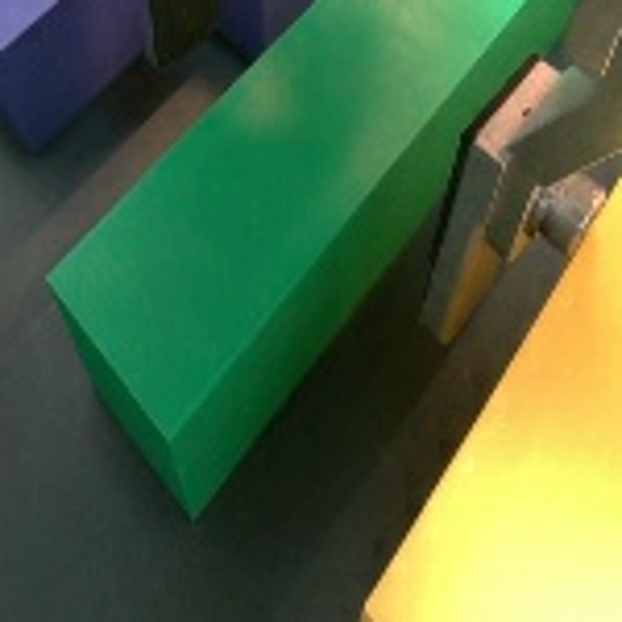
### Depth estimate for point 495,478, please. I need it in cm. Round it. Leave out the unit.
9

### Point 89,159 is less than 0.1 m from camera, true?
No

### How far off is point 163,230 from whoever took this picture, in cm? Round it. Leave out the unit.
13

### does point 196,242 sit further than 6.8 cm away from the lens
Yes

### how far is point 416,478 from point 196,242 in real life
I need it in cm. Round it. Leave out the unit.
6

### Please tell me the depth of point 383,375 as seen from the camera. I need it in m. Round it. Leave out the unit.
0.16

